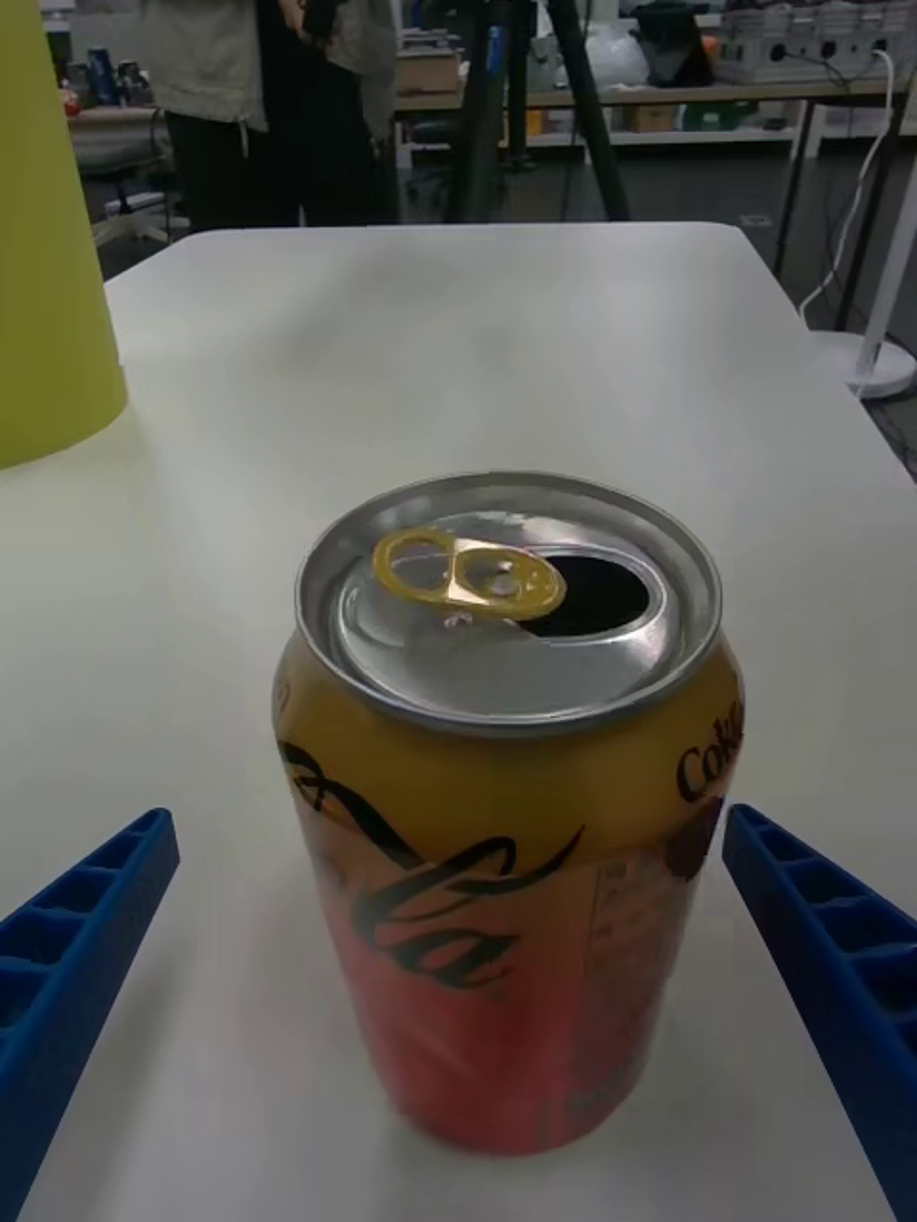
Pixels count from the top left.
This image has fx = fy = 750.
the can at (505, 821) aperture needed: 6 centimetres.
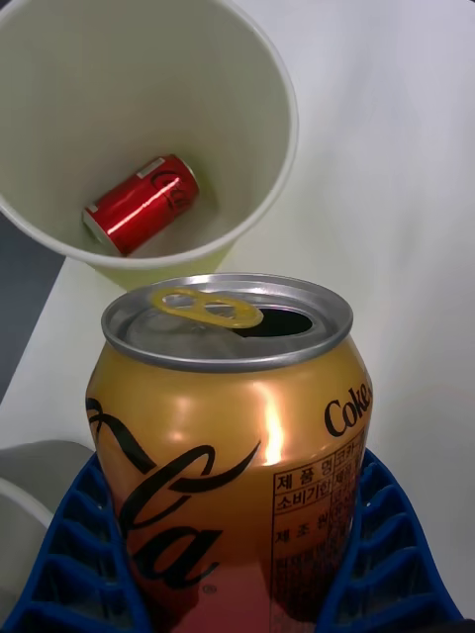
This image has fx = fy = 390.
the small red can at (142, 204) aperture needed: 6 centimetres.
